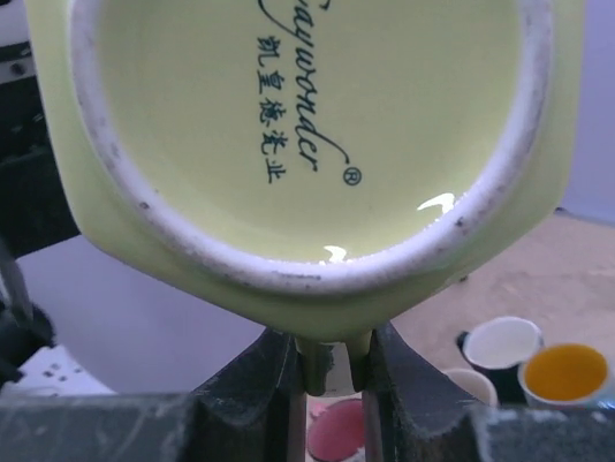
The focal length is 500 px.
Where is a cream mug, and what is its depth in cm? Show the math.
Location: (312, 116)
Endpoints: (59, 168), (567, 168)
Span in the image = 567 − 59 = 508 px
True span ≈ 7.9 cm
Distance from the camera = focal length × true span ÷ span in the image = 500 × 7.9 ÷ 508 = 7.8 cm
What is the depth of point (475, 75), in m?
0.072
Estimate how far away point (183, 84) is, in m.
0.071
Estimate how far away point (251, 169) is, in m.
0.074
